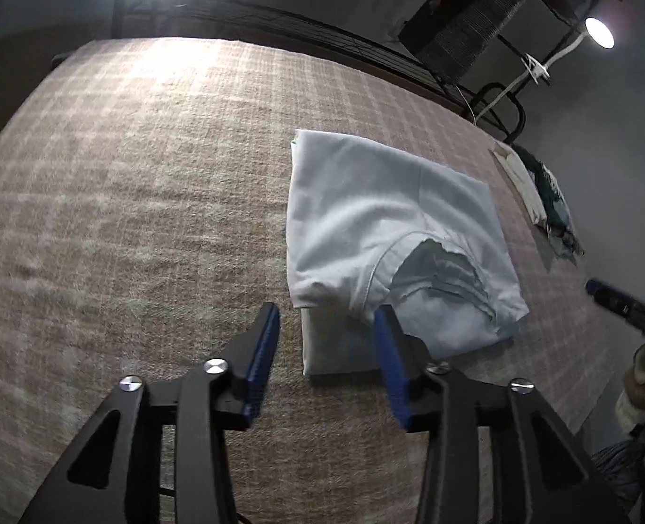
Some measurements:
Operator: How far is point <498, 337> from me, looking through this camera (cm)? Tell me briefly.
Robot: 25.1 cm from the camera.
Operator: Find the real distance, not the image one, between point <484, 238> and point <176, 113>. I need it in cm. Tell me briefly.
Robot: Around 36.3 cm.
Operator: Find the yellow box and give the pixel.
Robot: There isn't a yellow box in this view.
Operator: Does the photo show a checked blanket? Answer yes or no.
Robot: yes
